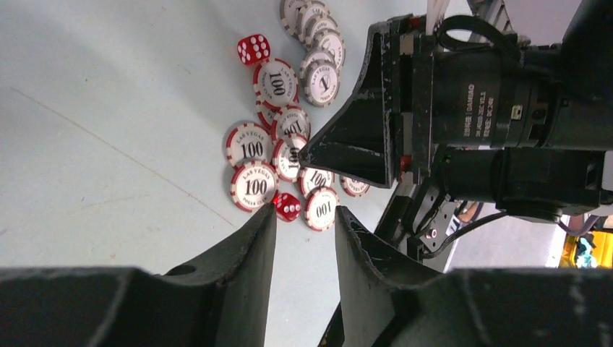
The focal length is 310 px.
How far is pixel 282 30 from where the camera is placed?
0.25 m

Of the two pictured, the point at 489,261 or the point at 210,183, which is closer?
the point at 210,183

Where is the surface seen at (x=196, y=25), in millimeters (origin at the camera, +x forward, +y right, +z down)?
(209, -76, -101)

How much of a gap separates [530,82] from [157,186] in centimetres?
22.0

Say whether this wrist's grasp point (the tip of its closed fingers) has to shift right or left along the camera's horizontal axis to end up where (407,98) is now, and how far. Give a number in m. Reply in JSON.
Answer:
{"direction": "right", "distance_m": 0.057}

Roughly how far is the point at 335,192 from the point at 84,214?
18.7cm

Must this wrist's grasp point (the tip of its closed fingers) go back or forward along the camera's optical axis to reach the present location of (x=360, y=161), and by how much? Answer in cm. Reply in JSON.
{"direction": "forward", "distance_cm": 6.5}

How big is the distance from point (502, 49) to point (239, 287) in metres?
0.17

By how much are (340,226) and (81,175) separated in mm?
149

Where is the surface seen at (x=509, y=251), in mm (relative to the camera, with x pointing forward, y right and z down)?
(544, 356, 137)

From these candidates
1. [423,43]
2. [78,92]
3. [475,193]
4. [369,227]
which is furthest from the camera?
[475,193]

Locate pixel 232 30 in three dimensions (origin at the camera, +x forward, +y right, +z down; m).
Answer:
(0.224, -0.055, -0.104)

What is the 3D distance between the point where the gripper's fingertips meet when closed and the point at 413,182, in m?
0.08

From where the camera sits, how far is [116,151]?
0.602 ft

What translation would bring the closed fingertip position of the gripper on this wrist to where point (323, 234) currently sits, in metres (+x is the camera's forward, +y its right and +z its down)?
(0.135, 0.016, 0.038)

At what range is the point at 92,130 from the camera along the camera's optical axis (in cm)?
17.6

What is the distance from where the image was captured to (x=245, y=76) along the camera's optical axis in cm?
23.1

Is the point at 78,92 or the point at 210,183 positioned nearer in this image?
the point at 78,92

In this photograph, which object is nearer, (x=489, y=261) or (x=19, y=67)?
(x=19, y=67)

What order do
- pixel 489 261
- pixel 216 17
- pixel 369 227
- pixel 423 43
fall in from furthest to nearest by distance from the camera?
pixel 489 261 → pixel 369 227 → pixel 216 17 → pixel 423 43

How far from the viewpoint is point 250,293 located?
8.7cm

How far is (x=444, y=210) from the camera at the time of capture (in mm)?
387

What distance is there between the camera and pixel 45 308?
0.03 metres

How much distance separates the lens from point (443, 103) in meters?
0.17

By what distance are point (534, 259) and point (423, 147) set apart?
0.62 m

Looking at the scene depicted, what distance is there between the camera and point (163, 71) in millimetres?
198

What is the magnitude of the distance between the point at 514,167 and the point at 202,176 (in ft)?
0.96
